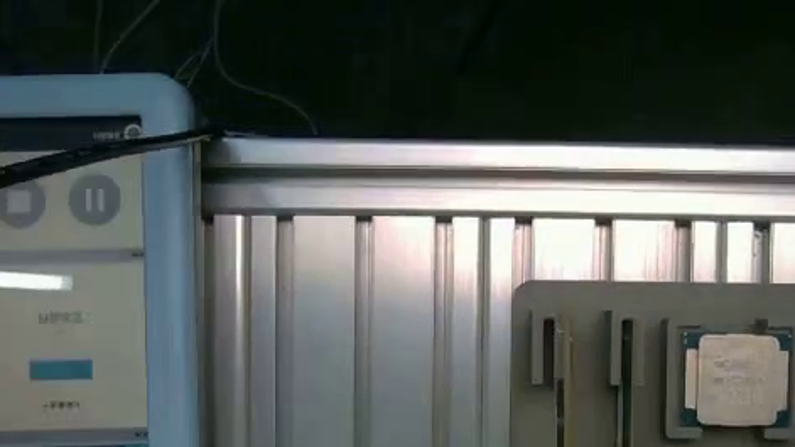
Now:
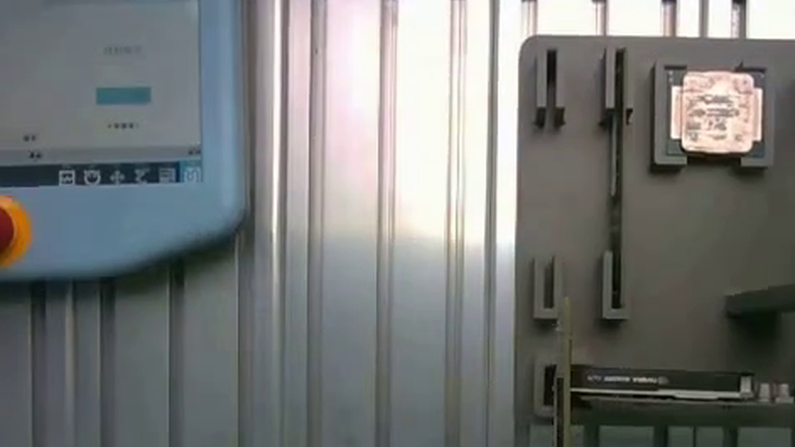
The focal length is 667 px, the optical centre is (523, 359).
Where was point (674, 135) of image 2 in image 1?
[688, 405]
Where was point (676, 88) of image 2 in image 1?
[690, 351]
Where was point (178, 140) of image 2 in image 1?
[122, 422]
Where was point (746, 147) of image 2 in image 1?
[771, 419]
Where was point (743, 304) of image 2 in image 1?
out of view
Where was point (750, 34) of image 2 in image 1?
[774, 273]
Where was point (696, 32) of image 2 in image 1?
[713, 271]
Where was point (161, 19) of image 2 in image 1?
[103, 282]
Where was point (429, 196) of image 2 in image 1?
out of view
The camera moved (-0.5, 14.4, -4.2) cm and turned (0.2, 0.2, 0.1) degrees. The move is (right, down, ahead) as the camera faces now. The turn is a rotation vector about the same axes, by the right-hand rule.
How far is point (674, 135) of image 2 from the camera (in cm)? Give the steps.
In image 1: (688, 405)
Lens distortion: small
With the camera's turn undone = (688, 405) rotated by (-0.2, -0.2, -0.1) degrees = (686, 407)
Parallax in y = 407 - 135 = 272 px
Pixels from centre = 407 - 359 = 48 px
Depth = (focal length * move down - pixels from centre * move ahead) / parallax = (667 * 14.4 - 48 * (-4.2)) / 272 = (9604.8 - (-201.6)) / 272 = 9806.4 / 272 = 36.1 cm
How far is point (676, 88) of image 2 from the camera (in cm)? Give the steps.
In image 1: (690, 351)
Lens distortion: small
With the camera's turn undone = (690, 351) rotated by (-0.2, -0.2, -0.1) degrees = (688, 353)
Parallax in y = 353 - 88 = 265 px
Pixels from centre = 353 - 359 = -6 px
Depth = (focal length * move down - pixels from centre * move ahead) / parallax = (667 * 14.4 - (-6) * (-4.2)) / 265 = (9604.8 - 25.2) / 265 = 9579.6 / 265 = 36.1 cm
